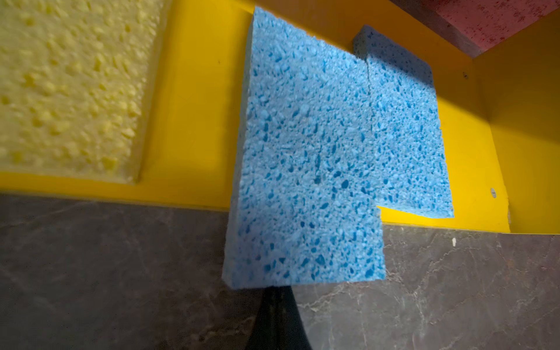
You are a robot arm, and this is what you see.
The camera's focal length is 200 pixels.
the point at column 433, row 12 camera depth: 0.253m
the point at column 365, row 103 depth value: 0.118m
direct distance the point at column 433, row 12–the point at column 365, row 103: 0.253m
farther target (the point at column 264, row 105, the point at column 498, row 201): the point at column 498, row 201
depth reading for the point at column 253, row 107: 0.087m
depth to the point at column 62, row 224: 0.074m
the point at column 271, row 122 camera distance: 0.089m
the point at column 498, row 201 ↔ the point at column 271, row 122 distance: 0.253m
